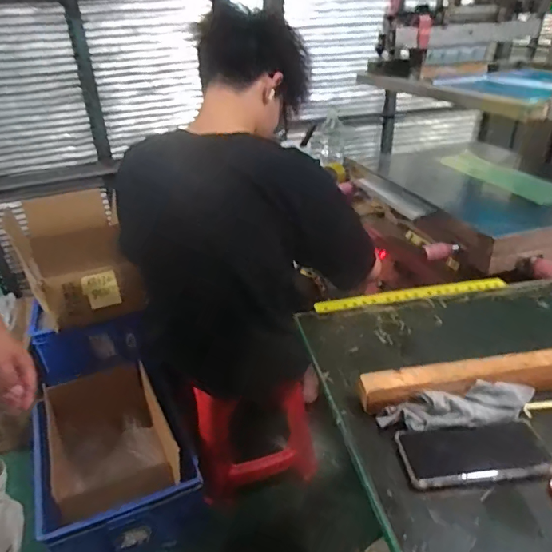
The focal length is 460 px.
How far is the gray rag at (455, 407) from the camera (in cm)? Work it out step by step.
Opposite edges: (375, 420), (535, 393)
Physical span: about 20.6 cm
Span in pixels = sqrt((535 - 375)^2 + (420 - 393)^2) = 162 px
Distance = focal length * physical span / span in pixels = 460 * 20.6 / 162 = 58.5 cm
